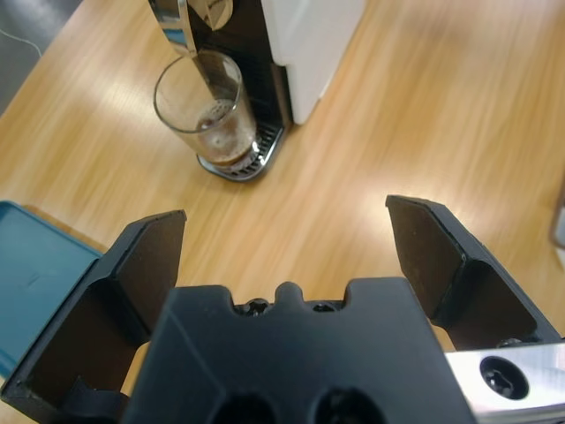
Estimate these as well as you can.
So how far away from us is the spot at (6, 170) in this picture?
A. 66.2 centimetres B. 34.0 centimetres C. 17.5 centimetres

B. 34.0 centimetres

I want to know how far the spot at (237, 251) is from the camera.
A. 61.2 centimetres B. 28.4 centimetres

B. 28.4 centimetres

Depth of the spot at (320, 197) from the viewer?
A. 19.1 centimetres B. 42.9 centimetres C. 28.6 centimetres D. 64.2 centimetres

C. 28.6 centimetres

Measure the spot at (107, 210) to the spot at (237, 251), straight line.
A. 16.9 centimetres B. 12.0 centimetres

A. 16.9 centimetres

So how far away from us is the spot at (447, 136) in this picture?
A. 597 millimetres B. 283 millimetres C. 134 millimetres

B. 283 millimetres

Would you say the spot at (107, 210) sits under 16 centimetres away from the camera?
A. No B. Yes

A. No

